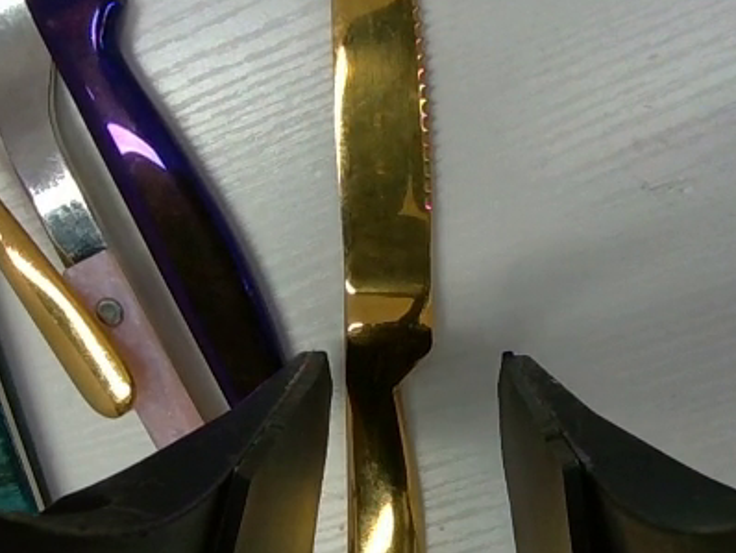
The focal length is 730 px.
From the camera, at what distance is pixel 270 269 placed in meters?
0.157

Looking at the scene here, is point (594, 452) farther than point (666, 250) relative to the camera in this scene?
No

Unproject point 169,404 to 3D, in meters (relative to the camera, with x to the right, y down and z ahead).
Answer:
(-0.042, 0.027, 0.158)

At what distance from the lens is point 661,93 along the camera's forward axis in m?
0.140

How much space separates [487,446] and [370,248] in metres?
0.050

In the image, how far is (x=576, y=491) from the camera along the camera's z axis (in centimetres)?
8.1

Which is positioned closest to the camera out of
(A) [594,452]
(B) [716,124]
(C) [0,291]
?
(A) [594,452]

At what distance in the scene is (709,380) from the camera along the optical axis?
0.148m

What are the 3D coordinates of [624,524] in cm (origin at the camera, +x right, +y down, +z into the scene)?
(2.3, 2.2, 6.3)

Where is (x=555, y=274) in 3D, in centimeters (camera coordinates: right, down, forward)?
(3.9, 0.0, 14.9)

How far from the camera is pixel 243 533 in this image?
8.5 centimetres

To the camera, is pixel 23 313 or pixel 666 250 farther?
pixel 23 313

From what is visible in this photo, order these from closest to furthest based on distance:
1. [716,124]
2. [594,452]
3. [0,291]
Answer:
[594,452] < [716,124] < [0,291]

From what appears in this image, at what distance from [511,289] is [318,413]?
0.047 metres

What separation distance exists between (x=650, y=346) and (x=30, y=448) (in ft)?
0.463

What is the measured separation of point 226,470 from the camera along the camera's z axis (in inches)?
3.44

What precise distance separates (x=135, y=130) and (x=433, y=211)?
63 mm

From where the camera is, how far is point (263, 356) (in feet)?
0.520

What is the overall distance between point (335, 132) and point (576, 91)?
49 mm

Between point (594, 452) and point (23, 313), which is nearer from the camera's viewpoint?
point (594, 452)

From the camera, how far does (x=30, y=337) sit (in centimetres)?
16.8

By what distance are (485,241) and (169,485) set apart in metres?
0.087

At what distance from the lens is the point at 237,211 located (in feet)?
0.512
